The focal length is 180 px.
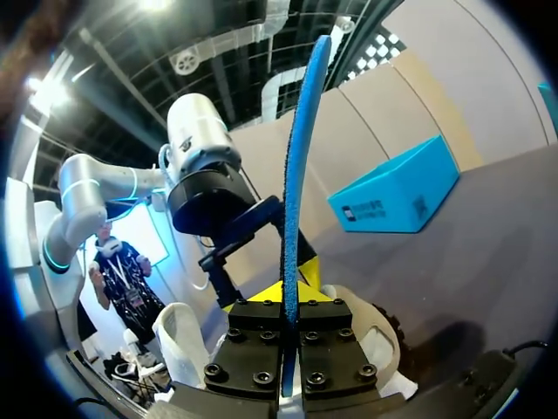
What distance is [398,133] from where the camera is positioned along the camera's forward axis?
161.4 cm

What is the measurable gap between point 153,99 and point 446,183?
5152 mm

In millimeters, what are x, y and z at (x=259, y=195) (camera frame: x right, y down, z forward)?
(-286, -175, 1616)

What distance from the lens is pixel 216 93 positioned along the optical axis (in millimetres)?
3830

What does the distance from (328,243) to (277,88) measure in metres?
5.466

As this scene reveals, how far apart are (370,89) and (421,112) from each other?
2.109 ft

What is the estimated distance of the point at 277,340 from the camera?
0.206ft

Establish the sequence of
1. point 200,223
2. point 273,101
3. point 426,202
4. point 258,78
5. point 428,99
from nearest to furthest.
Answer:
point 200,223
point 426,202
point 428,99
point 258,78
point 273,101

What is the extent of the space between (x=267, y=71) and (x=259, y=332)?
5580mm

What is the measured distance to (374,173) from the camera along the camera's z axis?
0.712m

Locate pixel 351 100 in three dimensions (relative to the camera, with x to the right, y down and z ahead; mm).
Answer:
(676, -1277, 1695)

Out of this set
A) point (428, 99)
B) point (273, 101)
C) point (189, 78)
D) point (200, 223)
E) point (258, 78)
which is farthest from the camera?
point (273, 101)

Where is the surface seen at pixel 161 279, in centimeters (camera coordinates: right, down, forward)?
(-132.8, 66.5, 145.0)

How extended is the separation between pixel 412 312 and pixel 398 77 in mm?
2411

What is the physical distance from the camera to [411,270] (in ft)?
0.771

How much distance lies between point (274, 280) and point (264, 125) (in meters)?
1.657

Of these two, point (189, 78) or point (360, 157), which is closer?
point (360, 157)

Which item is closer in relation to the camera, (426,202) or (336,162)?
(426,202)

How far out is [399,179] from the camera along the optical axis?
12.42 inches

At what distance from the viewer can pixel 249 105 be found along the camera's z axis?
15.928ft

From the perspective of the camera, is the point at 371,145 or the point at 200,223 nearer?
the point at 200,223

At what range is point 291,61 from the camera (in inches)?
152.43

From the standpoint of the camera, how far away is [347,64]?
3.953 m
